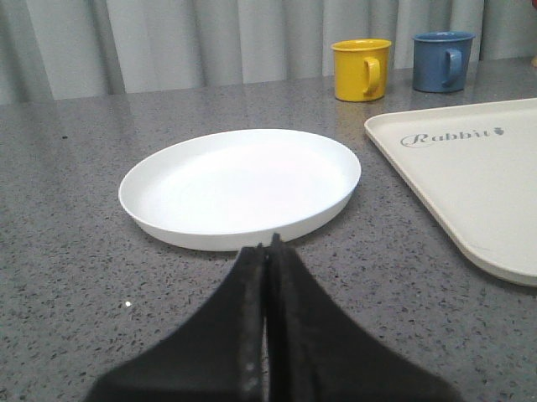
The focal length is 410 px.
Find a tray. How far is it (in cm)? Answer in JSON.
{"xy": [219, 192], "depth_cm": 33.2}
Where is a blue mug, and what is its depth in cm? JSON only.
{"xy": [440, 52], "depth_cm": 51.6}
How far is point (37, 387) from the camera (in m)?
0.178
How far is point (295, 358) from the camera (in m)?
0.067
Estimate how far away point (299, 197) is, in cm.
31.2
